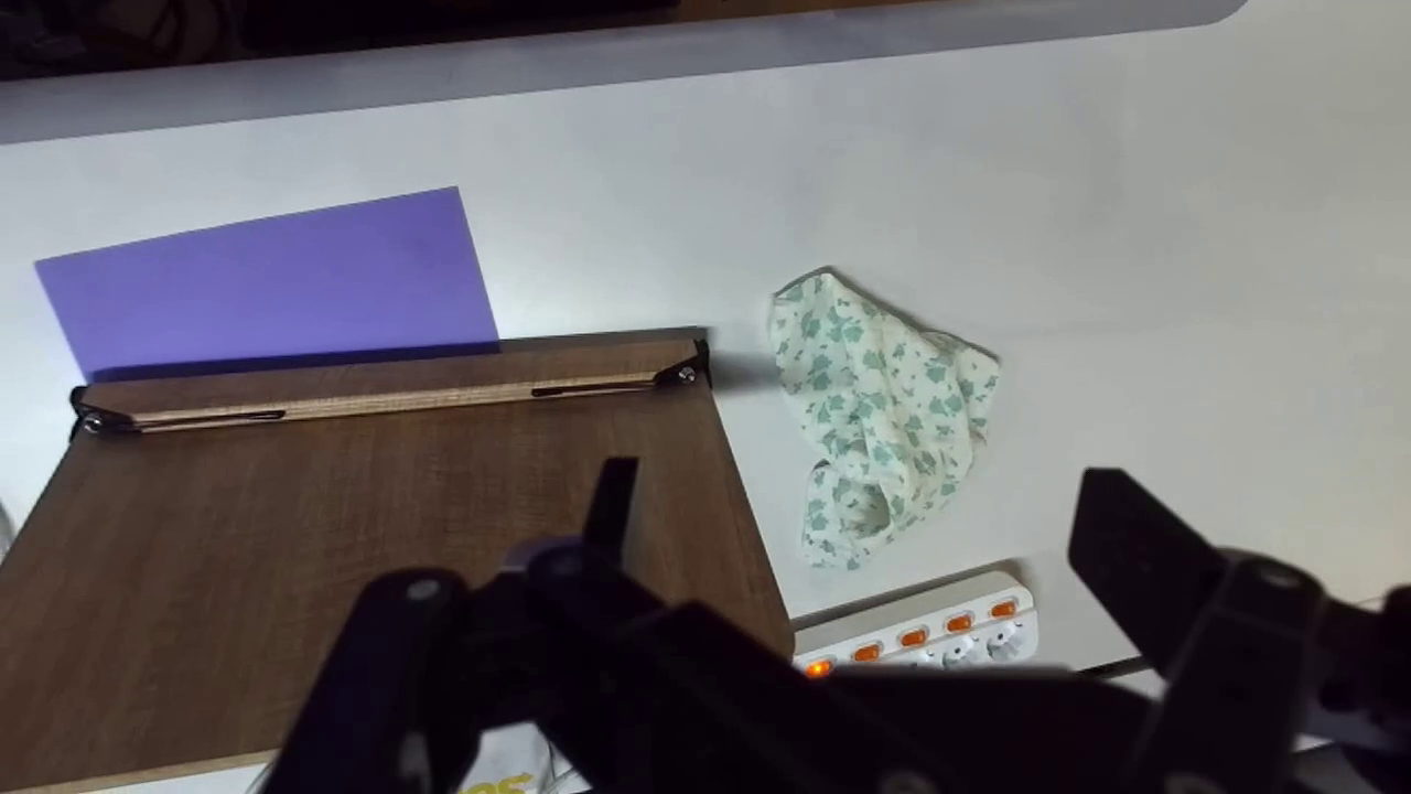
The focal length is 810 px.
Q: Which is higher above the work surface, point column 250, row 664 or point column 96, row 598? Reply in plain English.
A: The one that's higher is point column 250, row 664.
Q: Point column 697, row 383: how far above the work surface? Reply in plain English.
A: Point column 697, row 383 is 4cm above the work surface.
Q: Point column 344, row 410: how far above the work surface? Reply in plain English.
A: Relative to the work surface, the height of point column 344, row 410 is 5cm.
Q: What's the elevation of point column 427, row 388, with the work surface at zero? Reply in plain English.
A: Measured up from the work surface, point column 427, row 388 is at 4cm.
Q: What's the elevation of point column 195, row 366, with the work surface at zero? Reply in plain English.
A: Relative to the work surface, the height of point column 195, row 366 is 0cm.
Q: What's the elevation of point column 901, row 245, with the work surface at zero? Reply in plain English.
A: Measured up from the work surface, point column 901, row 245 is at 0cm.
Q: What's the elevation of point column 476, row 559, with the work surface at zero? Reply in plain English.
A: Measured up from the work surface, point column 476, row 559 is at 17cm.
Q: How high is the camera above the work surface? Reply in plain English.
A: The lens's height over the work surface is 57cm.
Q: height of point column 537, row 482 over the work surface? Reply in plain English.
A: Relative to the work surface, the height of point column 537, row 482 is 12cm.
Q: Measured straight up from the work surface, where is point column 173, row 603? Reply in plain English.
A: Measured up from the work surface, point column 173, row 603 is at 17cm.
